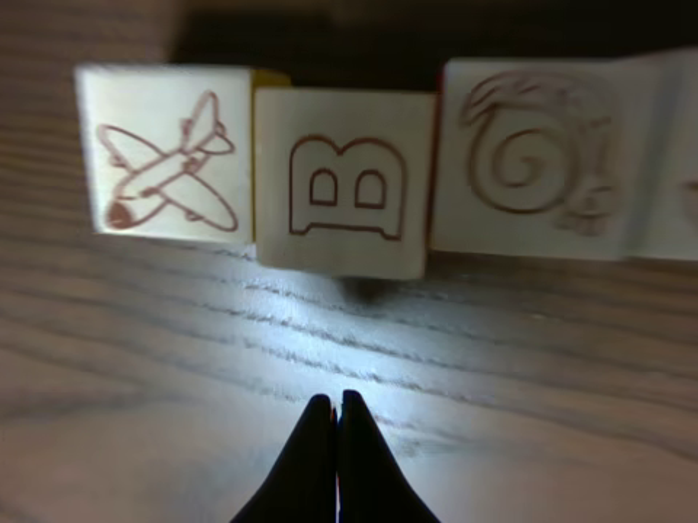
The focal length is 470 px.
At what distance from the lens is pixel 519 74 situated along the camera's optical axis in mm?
68

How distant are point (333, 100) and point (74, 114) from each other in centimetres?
7.3

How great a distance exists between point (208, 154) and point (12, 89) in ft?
0.23

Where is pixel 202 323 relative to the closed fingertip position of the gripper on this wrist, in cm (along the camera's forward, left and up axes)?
(2.7, 3.4, 1.8)

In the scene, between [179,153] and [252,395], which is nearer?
[179,153]

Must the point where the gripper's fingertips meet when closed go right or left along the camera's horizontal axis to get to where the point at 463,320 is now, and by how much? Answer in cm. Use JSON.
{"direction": "right", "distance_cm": 3.2}

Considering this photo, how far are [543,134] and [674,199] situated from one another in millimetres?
22

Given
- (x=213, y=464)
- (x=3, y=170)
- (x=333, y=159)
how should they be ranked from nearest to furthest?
(x=333, y=159) → (x=3, y=170) → (x=213, y=464)

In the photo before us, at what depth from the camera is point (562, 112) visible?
6.9cm

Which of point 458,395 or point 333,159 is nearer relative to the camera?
point 333,159

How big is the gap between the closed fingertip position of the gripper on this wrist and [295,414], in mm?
35

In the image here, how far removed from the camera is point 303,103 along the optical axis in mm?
73

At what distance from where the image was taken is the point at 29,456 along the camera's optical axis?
14.6 centimetres

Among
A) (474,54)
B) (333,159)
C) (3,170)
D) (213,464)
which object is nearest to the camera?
(333,159)

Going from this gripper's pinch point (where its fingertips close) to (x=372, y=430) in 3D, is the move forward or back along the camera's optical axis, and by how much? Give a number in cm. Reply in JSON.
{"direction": "back", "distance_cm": 1.9}

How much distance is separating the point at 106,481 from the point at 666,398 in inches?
6.25

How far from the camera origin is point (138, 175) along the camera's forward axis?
3.12 inches

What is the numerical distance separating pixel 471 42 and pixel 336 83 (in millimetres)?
28

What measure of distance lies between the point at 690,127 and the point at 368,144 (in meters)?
0.04

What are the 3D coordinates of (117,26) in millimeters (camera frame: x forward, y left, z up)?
(101, 51, 52)

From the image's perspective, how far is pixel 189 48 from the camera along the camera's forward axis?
0.10 metres

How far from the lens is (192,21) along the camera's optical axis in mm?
99

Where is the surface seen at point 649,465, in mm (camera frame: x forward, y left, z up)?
(120, -74, -51)

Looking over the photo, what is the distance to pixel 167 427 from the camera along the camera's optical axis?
0.443 feet

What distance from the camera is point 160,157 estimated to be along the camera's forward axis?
0.08m

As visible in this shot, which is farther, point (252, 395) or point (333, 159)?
point (252, 395)

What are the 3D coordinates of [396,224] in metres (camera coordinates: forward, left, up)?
(0.077, -0.008, 0.006)
